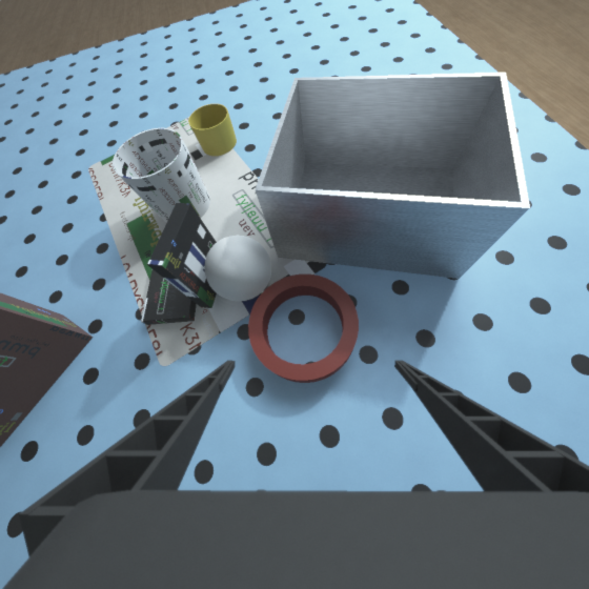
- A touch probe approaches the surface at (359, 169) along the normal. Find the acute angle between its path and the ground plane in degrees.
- 88 degrees
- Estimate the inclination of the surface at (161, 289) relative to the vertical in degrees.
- 90 degrees
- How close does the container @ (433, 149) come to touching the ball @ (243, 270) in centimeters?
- 1.3 cm
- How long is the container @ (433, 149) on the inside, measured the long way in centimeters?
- 18.5 cm
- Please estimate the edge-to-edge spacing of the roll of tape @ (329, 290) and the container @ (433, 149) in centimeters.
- 2.9 cm
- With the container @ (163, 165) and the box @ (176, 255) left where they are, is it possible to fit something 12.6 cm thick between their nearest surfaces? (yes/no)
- no
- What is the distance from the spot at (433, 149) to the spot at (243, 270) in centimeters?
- 26.5 cm
